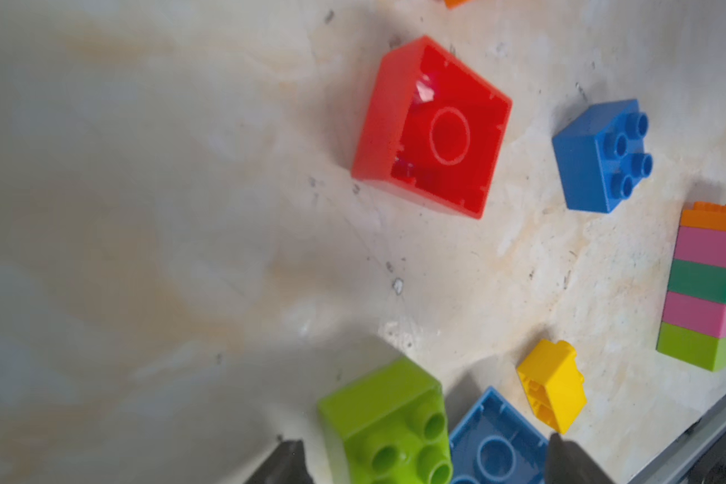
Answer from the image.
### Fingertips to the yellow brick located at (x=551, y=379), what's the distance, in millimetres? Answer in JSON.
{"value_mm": 74}

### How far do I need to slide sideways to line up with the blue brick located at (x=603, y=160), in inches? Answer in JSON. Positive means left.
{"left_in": -2.7}

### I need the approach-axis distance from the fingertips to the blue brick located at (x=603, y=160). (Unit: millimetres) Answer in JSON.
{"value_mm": 72}

